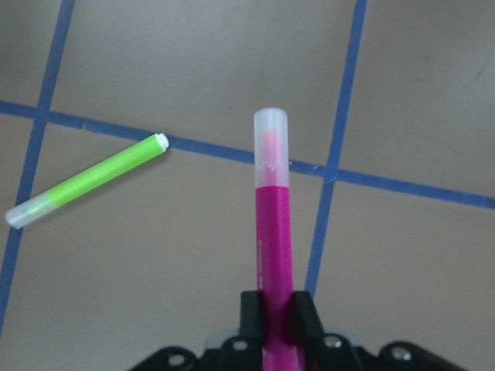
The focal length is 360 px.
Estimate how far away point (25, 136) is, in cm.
28.4
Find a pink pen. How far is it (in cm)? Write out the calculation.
Pixel: (271, 120)
Opposite edges: (256, 240), (290, 238)
Apparent span = sqrt((290 - 256)^2 + (240 - 238)^2) = 34 px
Real span: about 1.5 cm
Depth = focal length * real span / apparent span = 360 * 1.5 / 34 = 15.9 cm
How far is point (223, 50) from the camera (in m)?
0.299
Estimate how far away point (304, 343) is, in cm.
11.4
